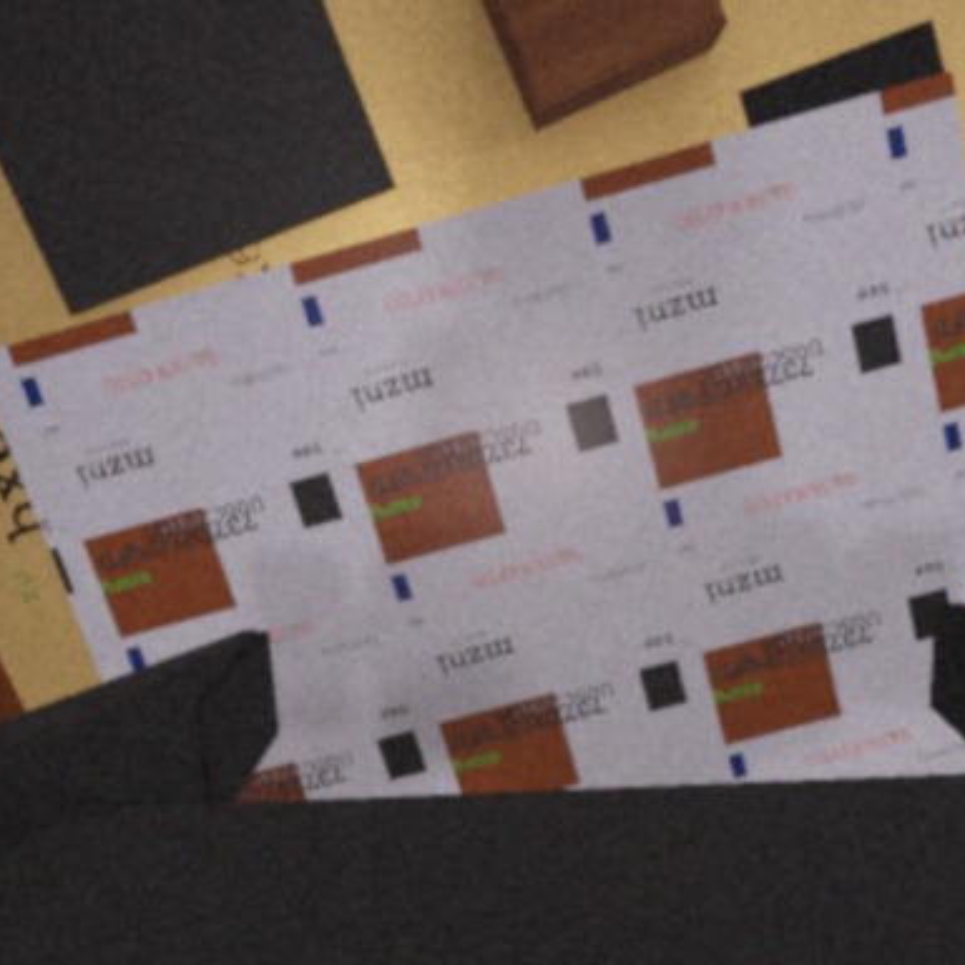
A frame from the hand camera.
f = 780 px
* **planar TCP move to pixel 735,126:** 3 cm right and 10 cm up
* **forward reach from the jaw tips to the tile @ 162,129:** 5 cm
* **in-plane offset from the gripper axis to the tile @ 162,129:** 8 cm left and 9 cm up
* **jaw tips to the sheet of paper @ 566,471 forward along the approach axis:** 5 cm
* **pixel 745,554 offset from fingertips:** 4 cm right, 1 cm up and 5 cm forward
